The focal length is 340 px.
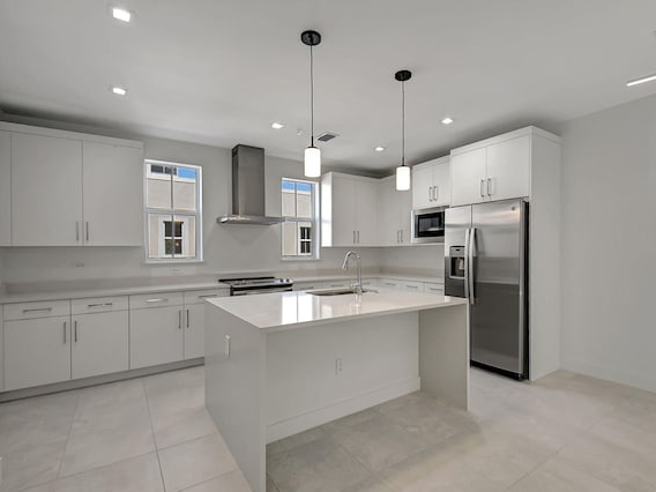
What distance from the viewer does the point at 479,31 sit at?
214cm

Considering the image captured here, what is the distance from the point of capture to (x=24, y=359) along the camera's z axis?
317 cm

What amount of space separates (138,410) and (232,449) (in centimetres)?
120

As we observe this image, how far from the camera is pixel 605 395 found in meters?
2.94

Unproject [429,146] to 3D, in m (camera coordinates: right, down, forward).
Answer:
(1.40, -1.38, 4.61)

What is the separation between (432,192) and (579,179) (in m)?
1.68

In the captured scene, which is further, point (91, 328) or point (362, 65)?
point (91, 328)

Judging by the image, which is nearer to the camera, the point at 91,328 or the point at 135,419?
the point at 135,419

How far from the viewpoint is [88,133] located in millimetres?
3887

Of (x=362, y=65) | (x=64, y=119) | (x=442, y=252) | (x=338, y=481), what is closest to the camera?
(x=338, y=481)

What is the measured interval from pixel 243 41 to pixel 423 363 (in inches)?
117

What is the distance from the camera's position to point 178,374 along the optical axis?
376 cm

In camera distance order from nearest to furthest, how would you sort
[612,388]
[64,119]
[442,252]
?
[612,388], [64,119], [442,252]

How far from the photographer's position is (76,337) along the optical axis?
3376 mm

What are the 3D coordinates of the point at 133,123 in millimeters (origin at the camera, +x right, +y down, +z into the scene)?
(-2147, -1362, 3850)

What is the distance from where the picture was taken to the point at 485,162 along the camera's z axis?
3720 millimetres

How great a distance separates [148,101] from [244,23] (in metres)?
1.65

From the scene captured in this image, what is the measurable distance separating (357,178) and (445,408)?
374 centimetres

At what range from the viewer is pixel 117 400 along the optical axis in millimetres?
3143

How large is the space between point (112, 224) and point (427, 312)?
3.46 metres

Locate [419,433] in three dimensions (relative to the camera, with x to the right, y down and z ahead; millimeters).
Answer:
(662, 1347, 2402)

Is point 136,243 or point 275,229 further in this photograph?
point 275,229

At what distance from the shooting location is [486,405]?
2807mm
